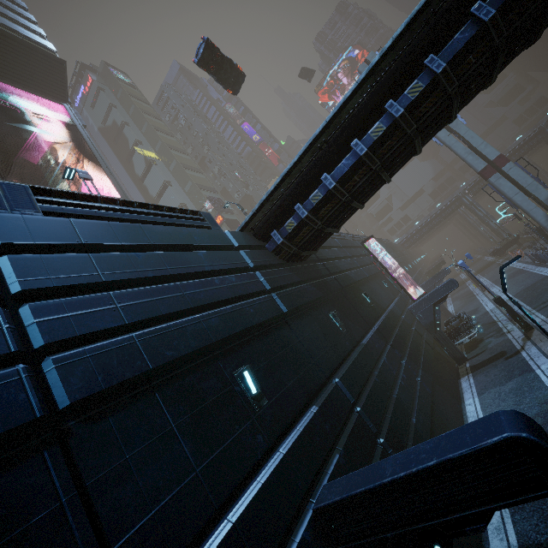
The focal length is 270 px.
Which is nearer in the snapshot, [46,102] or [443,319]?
[443,319]

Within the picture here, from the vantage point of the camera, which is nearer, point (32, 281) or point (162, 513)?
point (162, 513)

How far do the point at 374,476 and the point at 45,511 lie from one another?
4.30 meters

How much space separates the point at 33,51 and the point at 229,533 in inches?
1621

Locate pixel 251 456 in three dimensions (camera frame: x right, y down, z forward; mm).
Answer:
(-404, 3258, 4883)

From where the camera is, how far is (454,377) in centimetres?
1697

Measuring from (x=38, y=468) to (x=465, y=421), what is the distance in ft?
52.8

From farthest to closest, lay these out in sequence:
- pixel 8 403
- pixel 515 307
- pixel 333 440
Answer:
pixel 515 307 > pixel 333 440 > pixel 8 403

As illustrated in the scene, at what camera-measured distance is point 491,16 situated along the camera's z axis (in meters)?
6.70

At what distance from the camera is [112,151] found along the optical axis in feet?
191

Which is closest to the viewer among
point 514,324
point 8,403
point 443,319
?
point 8,403

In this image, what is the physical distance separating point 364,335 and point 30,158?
53.4 metres

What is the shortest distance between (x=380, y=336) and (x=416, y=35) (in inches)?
423

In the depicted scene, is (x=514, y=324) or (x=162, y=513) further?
(x=514, y=324)

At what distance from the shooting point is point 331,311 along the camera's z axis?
11.4m

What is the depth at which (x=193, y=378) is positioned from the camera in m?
5.16

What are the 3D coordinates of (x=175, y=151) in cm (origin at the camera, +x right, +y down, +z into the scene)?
(-2020, -2510, 5597)

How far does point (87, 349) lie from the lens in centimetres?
408

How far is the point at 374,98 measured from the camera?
8.08m

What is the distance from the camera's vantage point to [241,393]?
5660 millimetres

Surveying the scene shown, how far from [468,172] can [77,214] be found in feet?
326

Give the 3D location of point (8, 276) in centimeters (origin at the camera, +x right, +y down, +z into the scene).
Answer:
(-397, 3, 409)

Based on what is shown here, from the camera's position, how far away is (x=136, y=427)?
13.2 feet
